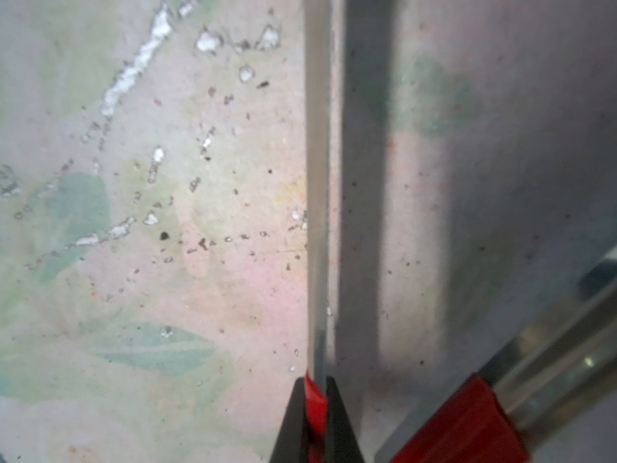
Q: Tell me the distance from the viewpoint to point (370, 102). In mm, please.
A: 73 millimetres
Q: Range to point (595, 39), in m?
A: 0.066 metres
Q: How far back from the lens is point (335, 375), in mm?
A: 104 millimetres
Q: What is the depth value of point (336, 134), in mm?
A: 76 millimetres
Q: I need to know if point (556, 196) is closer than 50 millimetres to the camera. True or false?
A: false
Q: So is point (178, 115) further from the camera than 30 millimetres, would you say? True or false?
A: true
